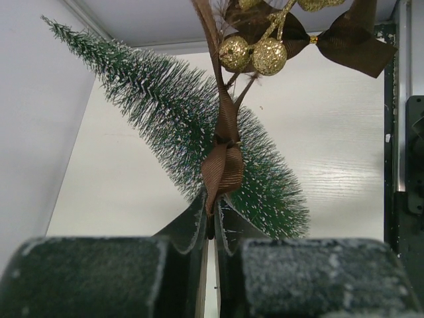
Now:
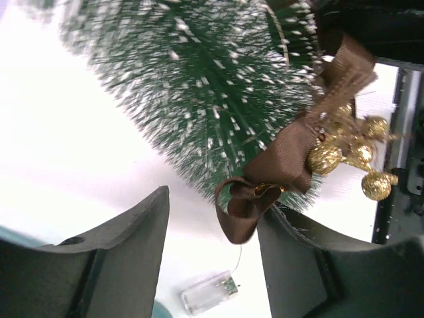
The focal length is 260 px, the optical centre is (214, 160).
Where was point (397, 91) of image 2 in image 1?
[386, 124]
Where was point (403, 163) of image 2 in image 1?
[402, 186]
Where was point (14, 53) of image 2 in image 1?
[90, 139]
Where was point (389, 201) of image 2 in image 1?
[396, 223]
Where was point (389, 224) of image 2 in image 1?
[398, 244]
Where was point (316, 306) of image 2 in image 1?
on the gripper
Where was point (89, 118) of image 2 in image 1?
[142, 180]
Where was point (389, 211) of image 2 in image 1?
[397, 231]
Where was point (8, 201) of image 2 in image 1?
hidden
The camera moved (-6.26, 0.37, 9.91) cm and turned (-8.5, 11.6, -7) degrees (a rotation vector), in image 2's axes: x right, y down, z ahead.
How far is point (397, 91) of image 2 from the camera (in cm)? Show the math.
Match in image 1: (386, 124)
Lens distortion: small
With the camera's turn undone = (386, 124) rotated by (8.5, -11.6, 7) degrees = (327, 106)
Parallax in x = 327 − 397 = -70 px
Pixels from centre = 327 − 214 = 113 px
Depth = (focal length × move right − pixels from centre × move ahead) / parallax = (260 × (-6.26) − 113 × 9.91) / (-70) = (-1627.6 − 1119.83) / (-70) = -2747.43 / (-70) = 39.2 cm
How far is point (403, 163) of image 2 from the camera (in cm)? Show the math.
Match in image 1: (402, 186)
Lens distortion: small
With the camera's turn undone = (402, 186) rotated by (8.5, -11.6, 7) degrees = (328, 164)
Parallax in x = 328 − 403 = -75 px
Pixels from centre = 328 − 214 = 114 px
Depth = (focal length × move right − pixels from centre × move ahead) / parallax = (260 × (-6.26) − 114 × 9.91) / (-75) = (-1627.6 − 1129.74) / (-75) = -2757.34 / (-75) = 36.8 cm
